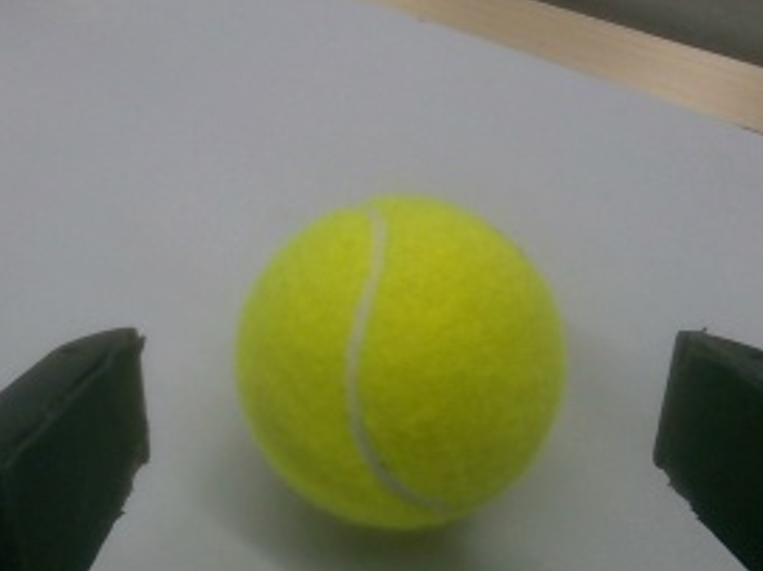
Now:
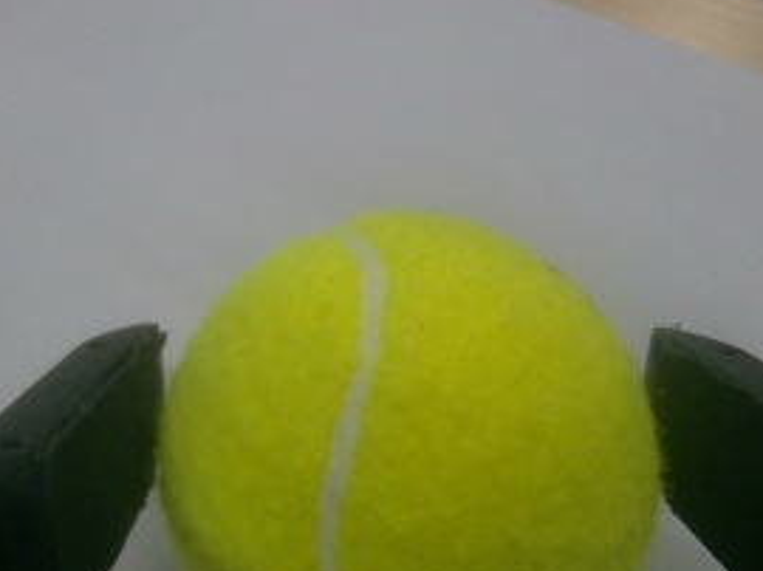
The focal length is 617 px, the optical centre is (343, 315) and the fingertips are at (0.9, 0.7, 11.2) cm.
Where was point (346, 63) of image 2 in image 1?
[354, 100]
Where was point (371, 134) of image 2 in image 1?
[375, 156]
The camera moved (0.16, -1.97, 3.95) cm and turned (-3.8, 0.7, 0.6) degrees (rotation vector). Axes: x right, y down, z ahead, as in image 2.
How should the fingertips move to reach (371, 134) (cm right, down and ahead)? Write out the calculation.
Match in image 1: (375, 156)
Lens distortion: small
Corrected for the turn = (375, 156) rotated by (3.8, -0.7, -0.6) degrees = (366, 111)
Disparity in y = 111 - 134 = -23 px
Pixels from centre = 111 - 315 = -204 px
Depth = (focal length · move down - pixels from centre · move ahead) / disparity = (617 · (-1.97) - (-204) · 3.95) / (-23) = (-1215.49 - (-805.8)) / (-23) = -409.69 / (-23) = 17.8 cm
Right of the camera = (x - centre x) · depth / focal length = (371 - 343) · 17.8 / 617 = 0.8 cm
Down from the camera = (y - centre y) · depth / focal length = (134 - 315) · 17.8 / 617 = -5.2 cm
From the fingertips = (right, down, depth) - fingertips = (0.8, -5.2, 17.8) - (0.9, 0.7, 11.2) = (-0.1, -5.9, 6.6) cm
Between the fingers? no
